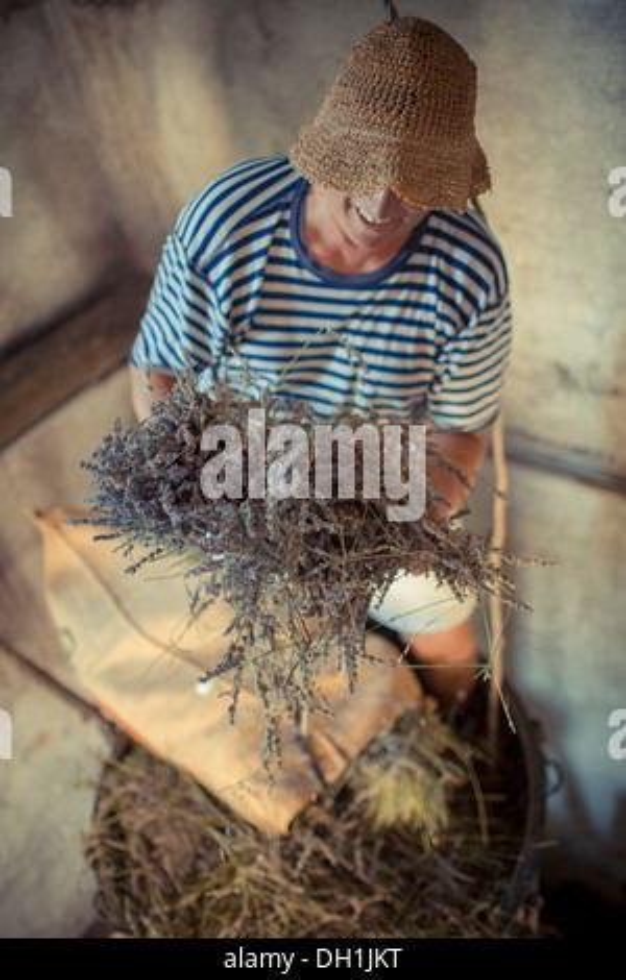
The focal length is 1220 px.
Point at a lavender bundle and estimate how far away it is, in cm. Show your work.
Location: (272, 545)
Edge pixels: (101, 445), (518, 603)
Apparent size = sqrt((518 - 101)^2 + (603 - 445)^2) = 446 px
True size ≈ 54.1 cm
Depth = focal length * true size / apparent size = 1220 * 54.1 / 446 = 148.0 cm
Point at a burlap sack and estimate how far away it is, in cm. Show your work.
Location: (172, 670)
Edge pixels: (30, 516), (339, 770)
Apparent size = sqrt((339 - 30)^2 + (770 - 516)^2) = 400 px
True size ≈ 66.6 cm
Depth = focal length * true size / apparent size = 1220 * 66.6 / 400 = 203.1 cm
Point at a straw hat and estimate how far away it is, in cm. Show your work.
Location: (399, 119)
Edge pixels: (355, 192), (449, 36)
Apparent size = sqrt((449 - 355)^2 + (192 - 36)^2) = 182 px
True size ≈ 23.1 cm
Depth = focal length * true size / apparent size = 1220 * 23.1 / 182 = 154.8 cm
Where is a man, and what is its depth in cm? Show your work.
Location: (357, 286)
Edge pixels: (345, 61), (445, 699)
Apparent size = sqrt((445 - 345)^2 + (699 - 61)^2) = 646 px
True size ≈ 95.4 cm
Depth = focal length * true size / apparent size = 1220 * 95.4 / 646 = 180.2 cm
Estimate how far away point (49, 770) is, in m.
2.511
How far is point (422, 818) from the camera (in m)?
2.113
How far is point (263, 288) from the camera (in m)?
1.830
